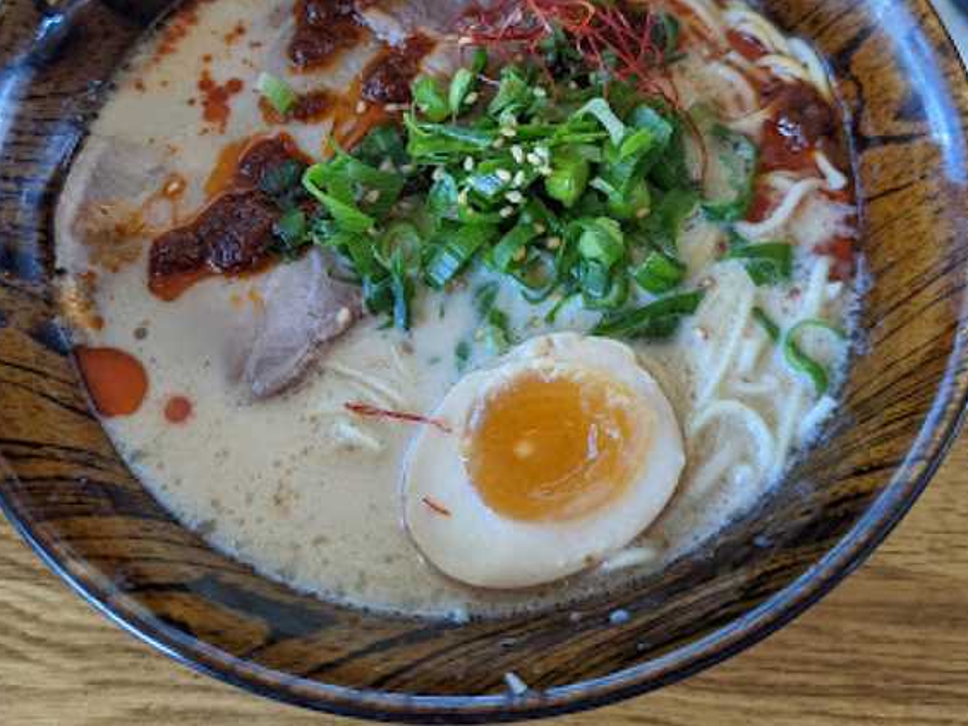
### how long is the chopped green onion seen at [649, 318]
1. 3.7 cm
2. 2.2 cm
2. 2.2 cm

### Before the grasp: does the soft boiled egg fit within a 2.6 cm grip aperture?
1. Yes
2. No
2. No

### Say the depth of the chopped green onion seen at [649, 318].
1. 7.7 cm
2. 36.6 cm
3. 16.8 cm
4. 3.5 cm
2. 36.6 cm

